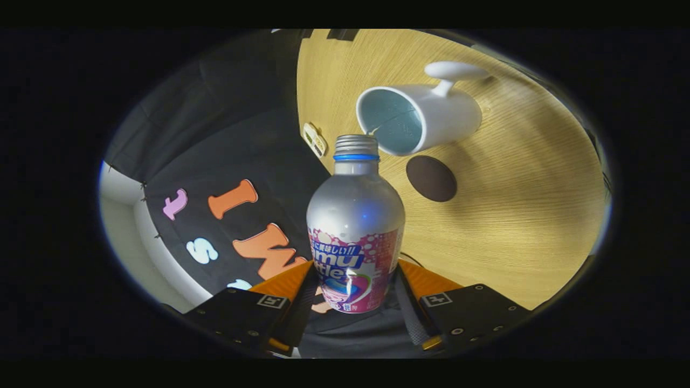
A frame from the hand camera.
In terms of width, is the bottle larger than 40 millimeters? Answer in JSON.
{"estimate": true}
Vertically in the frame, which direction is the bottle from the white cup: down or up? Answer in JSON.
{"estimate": "down"}
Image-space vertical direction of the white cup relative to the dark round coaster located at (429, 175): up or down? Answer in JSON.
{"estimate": "up"}
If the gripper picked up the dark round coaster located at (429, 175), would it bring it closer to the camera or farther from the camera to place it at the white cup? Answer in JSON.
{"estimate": "closer"}
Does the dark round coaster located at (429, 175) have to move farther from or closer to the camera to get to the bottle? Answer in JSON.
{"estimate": "closer"}
